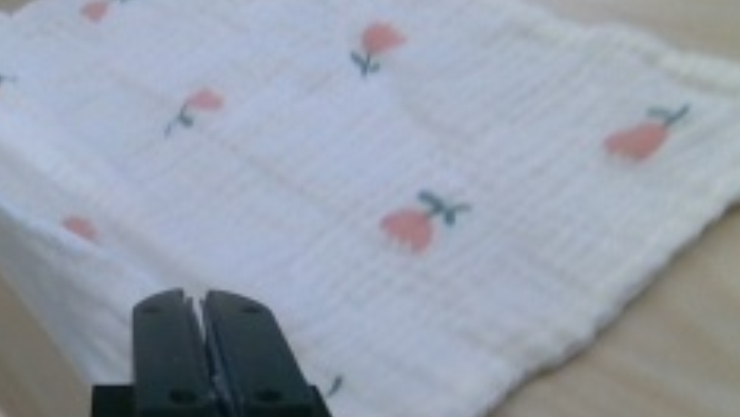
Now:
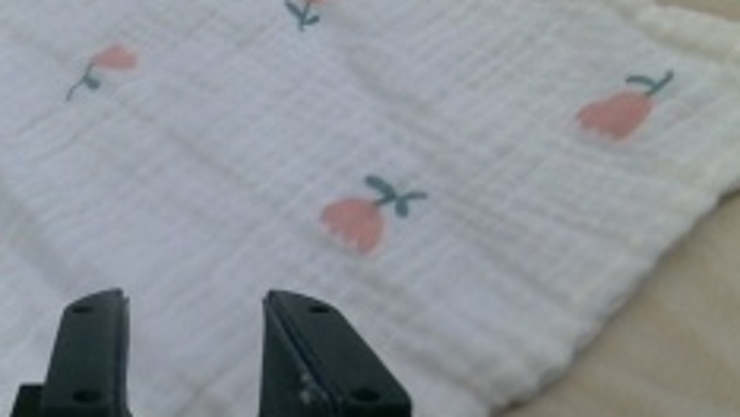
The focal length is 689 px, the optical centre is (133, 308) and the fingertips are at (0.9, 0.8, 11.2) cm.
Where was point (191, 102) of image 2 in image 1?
[270, 135]
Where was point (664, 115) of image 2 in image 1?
[680, 142]
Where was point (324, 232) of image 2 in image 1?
[382, 236]
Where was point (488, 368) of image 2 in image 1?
[520, 340]
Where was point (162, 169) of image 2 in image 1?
[246, 187]
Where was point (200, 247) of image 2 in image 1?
[279, 248]
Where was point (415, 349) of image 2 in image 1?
[458, 326]
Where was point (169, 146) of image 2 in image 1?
[251, 170]
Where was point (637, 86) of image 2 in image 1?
[656, 119]
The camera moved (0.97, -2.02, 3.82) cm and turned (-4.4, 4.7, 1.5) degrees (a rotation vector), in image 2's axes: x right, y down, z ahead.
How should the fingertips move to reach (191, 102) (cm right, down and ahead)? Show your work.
Match in image 1: (270, 135)
Lens distortion: small
Corrected for the turn = (270, 135) rotated by (4.4, -4.7, -1.5) degrees = (209, 77)
Parallax in y = 77 - 102 = -25 px
Pixels from centre = 77 - 308 = -231 px
Depth = (focal length * move down - pixels from centre * move ahead) / parallax = (689 * (-2.02) - (-231) * 3.82) / (-25) = (-1391.78 - (-882.42)) / (-25) = -509.36 / (-25) = 20.4 cm
Right of the camera = (x - centre x) * depth / focal length = (191 - 133) * 20.4 / 689 = 1.7 cm
Down from the camera = (y - centre y) * depth / focal length = (102 - 308) * 20.4 / 689 = -6.1 cm
From the fingertips = (right, down, depth) - fingertips = (1.7, -6.1, 20.4) - (0.9, 0.8, 11.2) = (0.8, -6.9, 9.2) cm
Is that point where the fingertips would close? no
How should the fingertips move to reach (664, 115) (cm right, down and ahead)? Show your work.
Match in image 1: (680, 142)
Lens distortion: small
Corrected for the turn = (680, 142) rotated by (4.4, -4.7, -1.5) degrees = (599, 83)
Parallax in x = 599 - 664 = -65 px
Pixels from centre = 599 - 133 = 466 px
Depth = (focal length * move right - pixels from centre * move ahead) / parallax = (689 * 0.97 - 466 * 3.82) / (-65) = (668.33 - 1780.12) / (-65) = -1111.79 / (-65) = 17.1 cm
Right of the camera ~ 13.4 cm
Down from the camera ~ -4.8 cm
From the fingertips = (right, down, depth) - fingertips = (13.4, -4.8, 17.1) - (0.9, 0.8, 11.2) = (12.5, -5.6, 5.9) cm
Is that point where the fingertips would close? no
